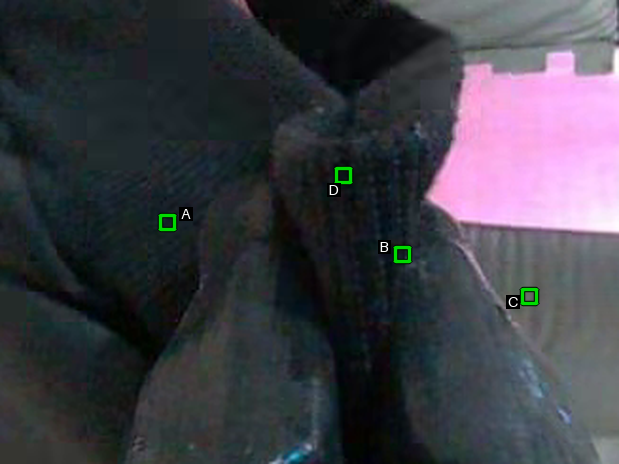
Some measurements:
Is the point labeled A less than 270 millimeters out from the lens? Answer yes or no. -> yes
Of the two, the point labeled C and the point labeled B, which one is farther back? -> point labeled C
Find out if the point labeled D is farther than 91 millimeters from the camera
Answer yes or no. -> no
